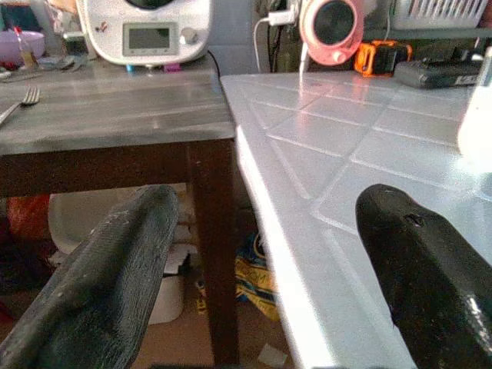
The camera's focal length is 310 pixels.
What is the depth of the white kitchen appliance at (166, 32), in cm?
68.4
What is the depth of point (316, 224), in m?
0.218
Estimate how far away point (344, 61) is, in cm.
68.0
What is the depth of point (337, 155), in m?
0.317
